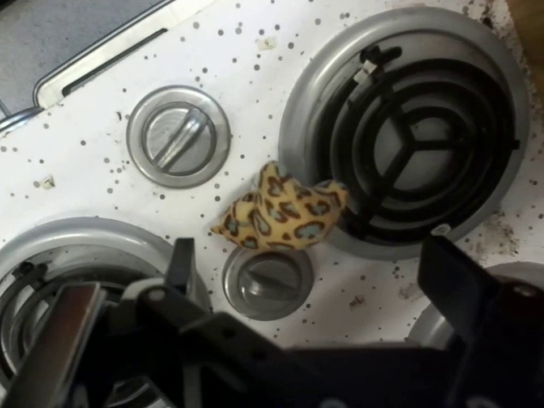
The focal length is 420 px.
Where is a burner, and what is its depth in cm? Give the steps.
Position in the image: (406, 123)
Edges: (350, 26), (466, 233)
Span in the image = √((466 - 350)² + (233 - 26)²) = 237 px
True span ≈ 12.8 cm
Depth = focal length · true span / span in the image = 420 · 12.8 / 237 = 22.7 cm
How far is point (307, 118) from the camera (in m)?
0.21
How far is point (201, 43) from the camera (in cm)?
20.5
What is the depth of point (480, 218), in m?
0.23
